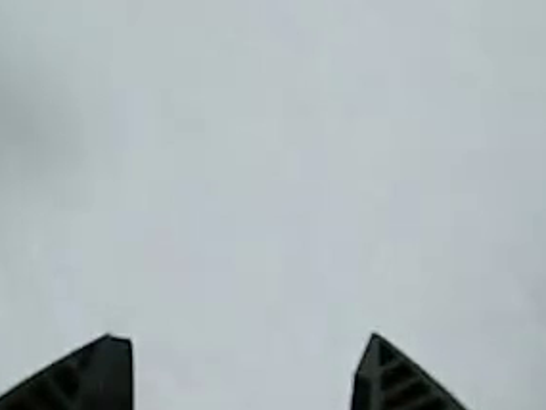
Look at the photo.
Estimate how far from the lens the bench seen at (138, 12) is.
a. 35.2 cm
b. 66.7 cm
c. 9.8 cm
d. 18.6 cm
d. 18.6 cm

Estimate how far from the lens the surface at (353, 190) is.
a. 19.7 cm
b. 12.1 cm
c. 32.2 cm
a. 19.7 cm

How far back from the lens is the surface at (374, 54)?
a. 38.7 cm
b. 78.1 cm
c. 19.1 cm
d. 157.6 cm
c. 19.1 cm

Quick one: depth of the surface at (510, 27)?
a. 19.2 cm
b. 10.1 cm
a. 19.2 cm

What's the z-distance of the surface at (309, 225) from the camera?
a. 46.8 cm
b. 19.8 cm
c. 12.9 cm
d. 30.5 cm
b. 19.8 cm

